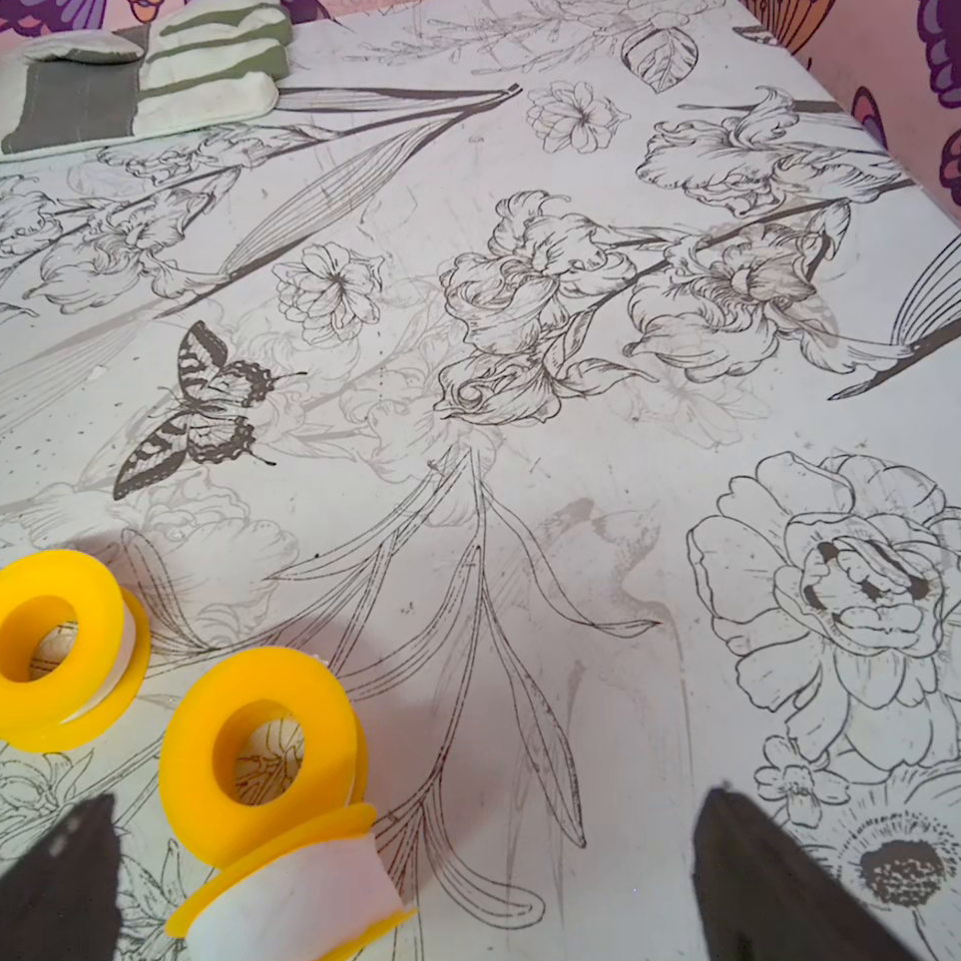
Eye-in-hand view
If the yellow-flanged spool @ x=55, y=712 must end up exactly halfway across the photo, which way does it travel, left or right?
Right.

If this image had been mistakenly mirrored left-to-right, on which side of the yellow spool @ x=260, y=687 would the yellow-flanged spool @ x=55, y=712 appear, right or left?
Right.

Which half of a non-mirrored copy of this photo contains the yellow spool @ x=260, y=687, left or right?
Left.

